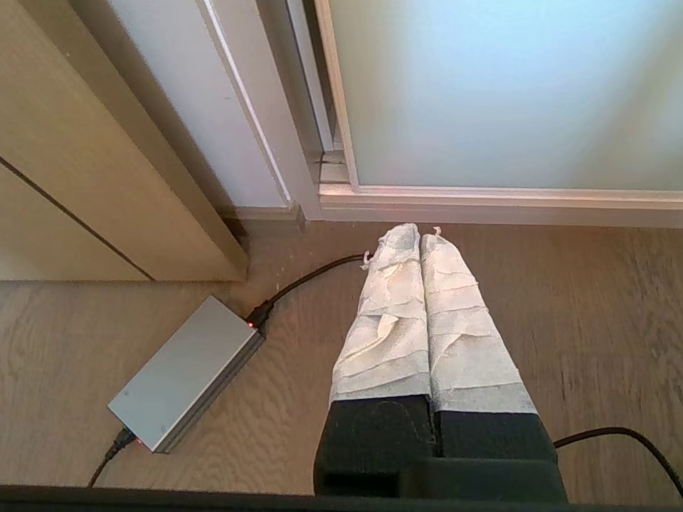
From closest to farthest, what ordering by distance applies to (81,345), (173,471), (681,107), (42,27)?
(42,27), (681,107), (173,471), (81,345)

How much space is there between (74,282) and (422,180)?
626mm

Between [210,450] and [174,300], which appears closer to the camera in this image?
[210,450]

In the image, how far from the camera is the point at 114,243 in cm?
65.4

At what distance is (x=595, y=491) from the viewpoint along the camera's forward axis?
59.9 centimetres

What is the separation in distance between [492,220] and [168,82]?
1.760 ft

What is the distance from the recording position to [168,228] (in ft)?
1.987

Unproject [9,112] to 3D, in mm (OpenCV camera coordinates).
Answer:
(-290, -125, 423)

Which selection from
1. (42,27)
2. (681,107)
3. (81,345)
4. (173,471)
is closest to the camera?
(42,27)

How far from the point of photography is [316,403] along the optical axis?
69.2cm

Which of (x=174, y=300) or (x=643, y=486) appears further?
(x=174, y=300)

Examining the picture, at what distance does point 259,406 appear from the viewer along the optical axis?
2.296ft

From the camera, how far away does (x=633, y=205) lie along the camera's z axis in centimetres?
71.7

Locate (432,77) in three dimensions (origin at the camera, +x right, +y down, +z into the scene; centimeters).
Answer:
(10.7, -21.1, 53.8)

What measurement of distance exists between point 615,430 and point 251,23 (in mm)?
700

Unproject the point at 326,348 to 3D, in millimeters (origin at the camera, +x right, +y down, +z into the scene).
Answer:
(-21, 145, 728)

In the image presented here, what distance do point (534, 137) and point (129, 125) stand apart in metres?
0.495

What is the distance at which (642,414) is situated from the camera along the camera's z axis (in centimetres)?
63.5

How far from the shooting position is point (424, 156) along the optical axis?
67.6 cm

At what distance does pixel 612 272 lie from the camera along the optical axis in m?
0.733

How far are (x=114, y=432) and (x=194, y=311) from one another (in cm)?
21.7

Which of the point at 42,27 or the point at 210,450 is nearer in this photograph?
the point at 42,27

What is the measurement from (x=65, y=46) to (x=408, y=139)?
0.411 m
